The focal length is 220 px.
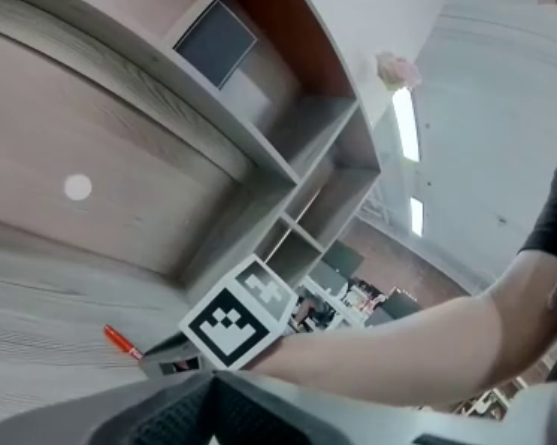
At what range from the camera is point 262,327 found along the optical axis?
16.5 cm

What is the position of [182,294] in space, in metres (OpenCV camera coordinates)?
(-0.230, 0.175, 0.493)

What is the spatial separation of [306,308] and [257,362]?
2.703m

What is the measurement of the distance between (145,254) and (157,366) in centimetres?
29.9

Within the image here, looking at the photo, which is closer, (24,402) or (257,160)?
(24,402)

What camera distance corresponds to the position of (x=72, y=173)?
279 mm

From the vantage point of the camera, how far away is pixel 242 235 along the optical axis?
0.487 m

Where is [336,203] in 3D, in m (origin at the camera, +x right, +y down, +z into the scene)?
(0.166, -0.055, 0.671)

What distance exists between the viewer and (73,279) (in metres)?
0.272

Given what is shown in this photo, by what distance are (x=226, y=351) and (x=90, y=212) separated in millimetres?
363

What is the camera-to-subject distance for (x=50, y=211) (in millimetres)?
265

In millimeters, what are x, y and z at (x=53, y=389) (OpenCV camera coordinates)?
(-229, 170, 115)

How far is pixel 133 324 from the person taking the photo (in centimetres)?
29.5

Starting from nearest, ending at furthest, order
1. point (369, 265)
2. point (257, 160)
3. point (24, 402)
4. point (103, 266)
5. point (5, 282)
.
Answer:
point (24, 402)
point (5, 282)
point (103, 266)
point (257, 160)
point (369, 265)

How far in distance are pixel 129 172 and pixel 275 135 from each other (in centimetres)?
34.6

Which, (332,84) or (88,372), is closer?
(88,372)

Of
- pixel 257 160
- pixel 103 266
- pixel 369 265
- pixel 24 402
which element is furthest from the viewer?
pixel 369 265

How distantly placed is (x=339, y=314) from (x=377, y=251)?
106.85 inches

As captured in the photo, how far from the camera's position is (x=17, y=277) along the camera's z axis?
181 mm

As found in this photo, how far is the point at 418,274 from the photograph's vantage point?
13.130 ft

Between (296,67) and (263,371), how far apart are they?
0.618 m

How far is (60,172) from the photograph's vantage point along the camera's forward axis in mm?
264

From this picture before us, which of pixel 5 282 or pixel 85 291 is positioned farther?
pixel 85 291
